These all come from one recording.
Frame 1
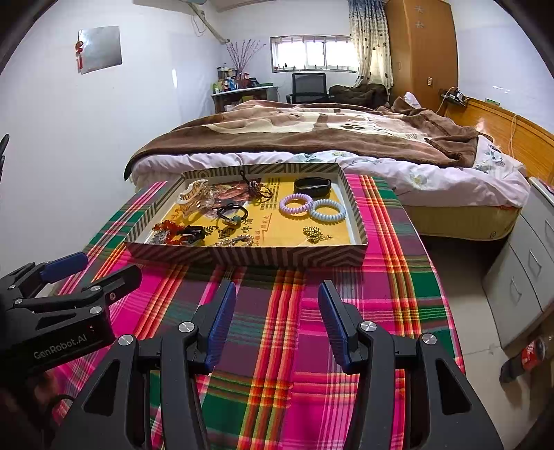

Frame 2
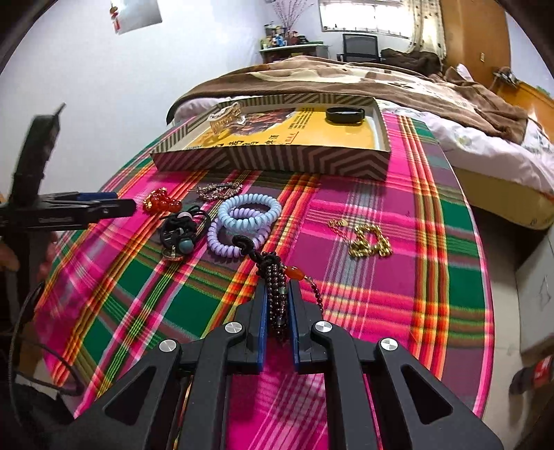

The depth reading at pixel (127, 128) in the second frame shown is 104 cm.
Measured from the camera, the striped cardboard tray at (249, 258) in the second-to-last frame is 24 cm away.
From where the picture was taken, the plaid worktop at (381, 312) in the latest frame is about 12 cm away.
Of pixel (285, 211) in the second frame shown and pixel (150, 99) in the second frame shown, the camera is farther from pixel (150, 99) in the second frame shown.
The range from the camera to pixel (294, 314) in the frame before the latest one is 19 cm.
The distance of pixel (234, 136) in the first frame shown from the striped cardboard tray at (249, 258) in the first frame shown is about 78 cm.
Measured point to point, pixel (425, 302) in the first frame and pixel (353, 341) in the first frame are 18 cm apart.
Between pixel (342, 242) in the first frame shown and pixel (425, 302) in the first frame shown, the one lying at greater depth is pixel (342, 242) in the first frame shown.
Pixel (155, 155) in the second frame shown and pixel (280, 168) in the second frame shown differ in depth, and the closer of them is pixel (280, 168) in the second frame shown.
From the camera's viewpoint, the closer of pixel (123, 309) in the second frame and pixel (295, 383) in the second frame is pixel (295, 383) in the second frame.
